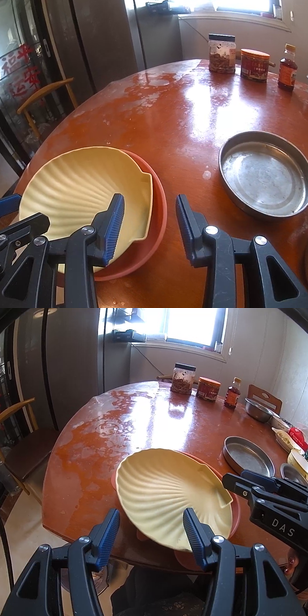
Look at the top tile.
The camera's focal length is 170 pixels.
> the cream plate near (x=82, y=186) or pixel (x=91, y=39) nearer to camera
the cream plate near (x=82, y=186)
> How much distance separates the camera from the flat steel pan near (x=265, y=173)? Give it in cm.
around 18.2 cm
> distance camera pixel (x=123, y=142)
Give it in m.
around 0.267 m
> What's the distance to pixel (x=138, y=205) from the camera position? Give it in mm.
around 166 mm
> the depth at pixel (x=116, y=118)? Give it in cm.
around 32.6 cm
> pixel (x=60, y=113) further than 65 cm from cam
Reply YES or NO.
YES
